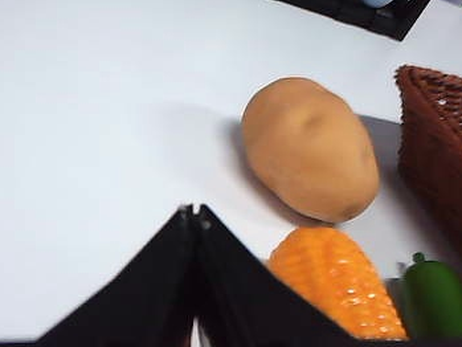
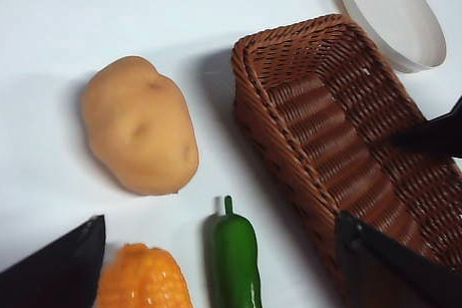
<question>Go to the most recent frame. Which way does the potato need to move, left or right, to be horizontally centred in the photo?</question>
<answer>Right.</answer>
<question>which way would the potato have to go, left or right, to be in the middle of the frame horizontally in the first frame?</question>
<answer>Left.</answer>
